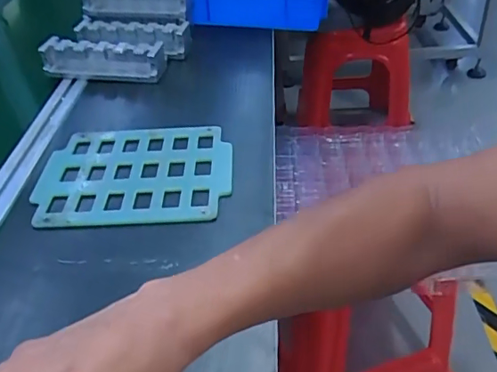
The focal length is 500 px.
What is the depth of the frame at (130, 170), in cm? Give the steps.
Endpoints: (35, 184), (232, 175)
True span ≈ 23.5 cm
Apparent span = √((232 - 35)² + (184 - 175)²) = 197 px
Distance from the camera = focal length · true span / apparent span = 500 · 23.5 / 197 = 59.6 cm
